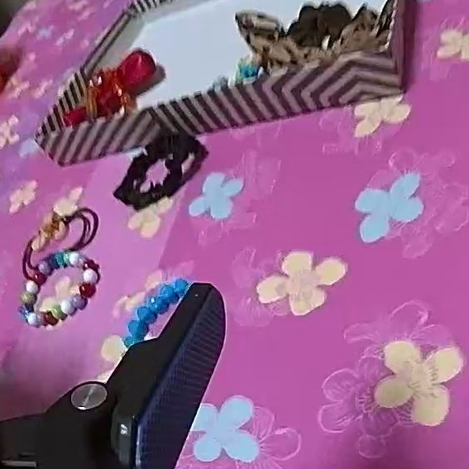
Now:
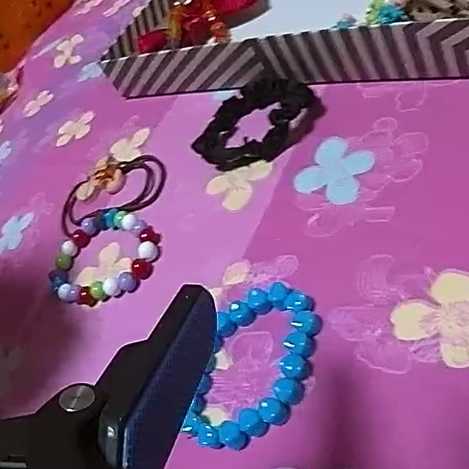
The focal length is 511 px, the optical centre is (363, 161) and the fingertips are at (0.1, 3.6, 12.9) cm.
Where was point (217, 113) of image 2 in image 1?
[130, 168]
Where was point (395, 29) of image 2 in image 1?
[247, 84]
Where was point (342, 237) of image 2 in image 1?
[222, 242]
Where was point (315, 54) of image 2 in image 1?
[195, 112]
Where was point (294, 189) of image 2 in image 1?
[189, 214]
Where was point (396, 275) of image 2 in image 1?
[258, 261]
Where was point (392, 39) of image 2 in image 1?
[246, 92]
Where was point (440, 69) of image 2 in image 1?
[286, 109]
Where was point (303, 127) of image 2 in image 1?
[193, 168]
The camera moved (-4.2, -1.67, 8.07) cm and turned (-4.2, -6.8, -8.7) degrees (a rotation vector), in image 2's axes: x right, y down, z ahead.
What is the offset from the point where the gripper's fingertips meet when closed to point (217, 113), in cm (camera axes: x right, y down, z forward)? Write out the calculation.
Match in image 1: (130, 168)
Lens distortion: too large to triangulate
Depth ≈ 28.2 cm
Right of the camera ≈ -8.3 cm
Down from the camera ≈ -2.7 cm
From the fingertips = (right, down, depth) − fingertips = (-8.3, -2.7, 28.2) − (0.1, 3.6, 12.9) = (-8.4, -6.3, 15.3) cm
Between the fingers? no
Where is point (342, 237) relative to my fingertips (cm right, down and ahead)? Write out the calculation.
Match in image 1: (222, 242)
Lens distortion: too large to triangulate
Depth ≈ 21.1 cm
Right of the camera = (x − centre x) × depth ÷ focal length = (342 − 363) × 21.1 ÷ 511 = -0.9 cm
Down from the camera = (y − centre y) × depth ÷ focal length = (237 − 161) × 21.1 ÷ 511 = 3.1 cm
From the fingertips = (right, down, depth) − fingertips = (-0.9, 3.1, 21.1) − (0.1, 3.6, 12.9) = (-1.0, -0.5, 8.2) cm
Between the fingers? no
